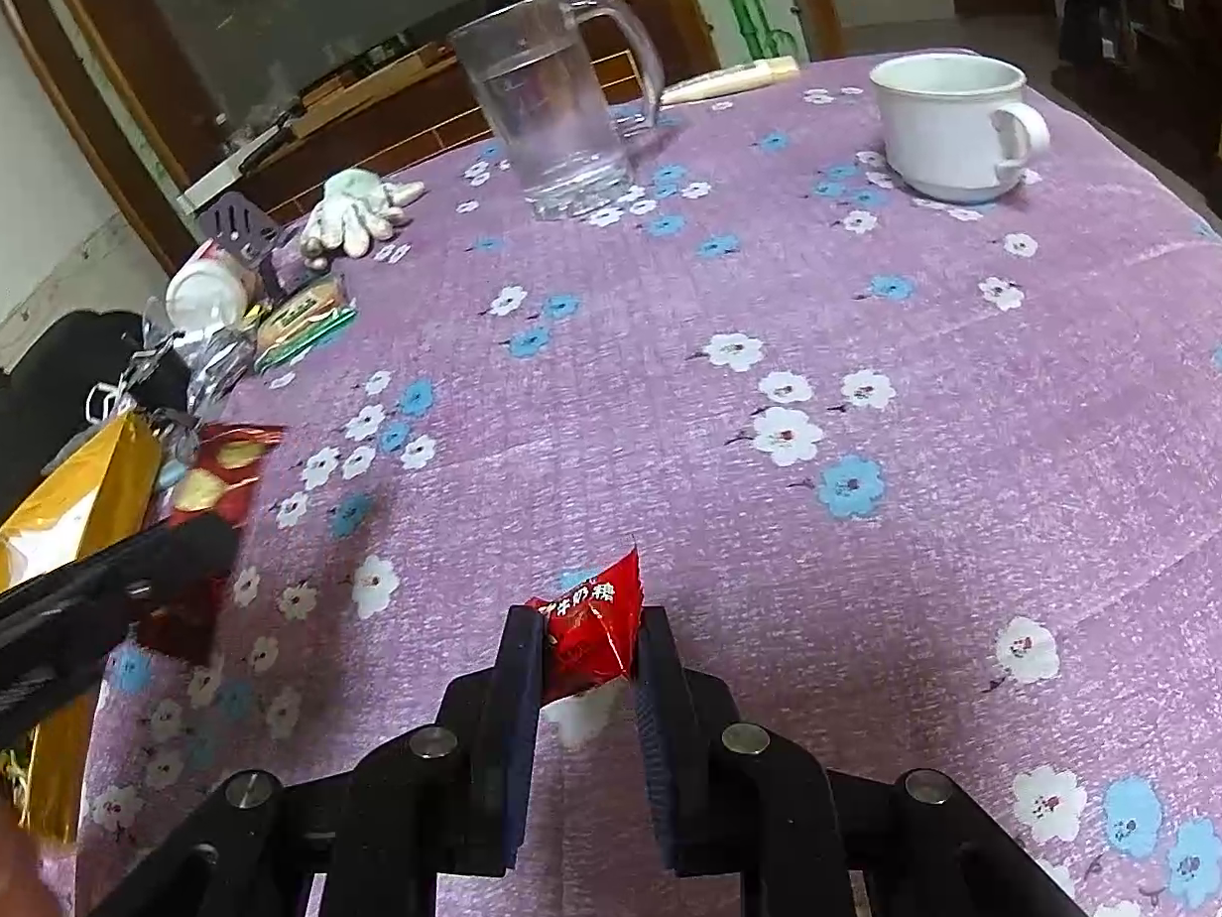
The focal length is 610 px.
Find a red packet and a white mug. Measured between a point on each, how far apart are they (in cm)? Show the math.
Red packet: at (595, 618), depth ≈ 11.2 cm
White mug: at (964, 130), depth ≈ 21.2 cm
Difference across the image ≈ 25.6 cm
Depth difference = 21.2 - 11.2 = 10.0 cm
Distance = √(difference across the image² + depth difference²) = √(25.6² + 10.0²) = 27.5 cm
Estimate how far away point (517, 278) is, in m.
0.348
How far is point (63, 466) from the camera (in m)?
0.366
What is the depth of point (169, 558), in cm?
13.8
